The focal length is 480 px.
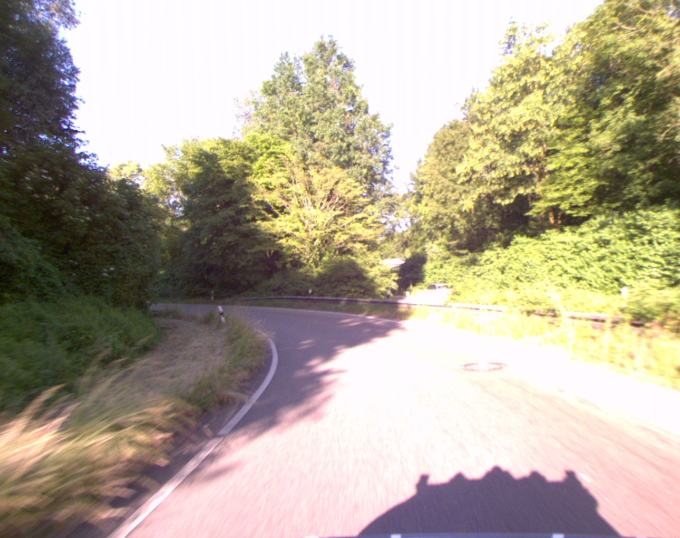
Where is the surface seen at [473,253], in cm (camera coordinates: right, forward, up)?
(1376, 4722, 150)

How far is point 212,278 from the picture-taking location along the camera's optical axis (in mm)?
43289

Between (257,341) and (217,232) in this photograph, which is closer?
(257,341)

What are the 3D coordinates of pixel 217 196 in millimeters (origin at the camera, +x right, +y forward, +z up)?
(-10414, 44793, 6317)

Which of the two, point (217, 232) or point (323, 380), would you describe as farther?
point (217, 232)

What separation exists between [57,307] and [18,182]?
27.8 feet

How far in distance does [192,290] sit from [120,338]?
33525 millimetres

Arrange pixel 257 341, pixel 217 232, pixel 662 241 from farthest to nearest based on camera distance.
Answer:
pixel 217 232 → pixel 662 241 → pixel 257 341

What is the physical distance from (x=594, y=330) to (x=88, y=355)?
1031cm

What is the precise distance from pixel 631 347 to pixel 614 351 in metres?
0.37

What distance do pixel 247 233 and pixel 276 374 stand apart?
31.9 metres

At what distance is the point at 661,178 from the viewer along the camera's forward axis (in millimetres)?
28728

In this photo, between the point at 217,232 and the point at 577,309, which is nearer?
the point at 577,309

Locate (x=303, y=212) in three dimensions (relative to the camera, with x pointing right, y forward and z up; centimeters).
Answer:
(-245, 3748, 423)

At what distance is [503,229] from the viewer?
4862cm

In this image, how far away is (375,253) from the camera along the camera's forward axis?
4282cm

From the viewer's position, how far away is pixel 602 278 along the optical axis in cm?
2621

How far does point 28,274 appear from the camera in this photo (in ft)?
51.5

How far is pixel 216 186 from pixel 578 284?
32.9 metres

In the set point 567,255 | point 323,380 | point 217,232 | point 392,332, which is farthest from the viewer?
point 217,232

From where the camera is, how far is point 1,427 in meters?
7.11

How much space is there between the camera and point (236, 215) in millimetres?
41917

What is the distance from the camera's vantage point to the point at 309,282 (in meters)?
39.9
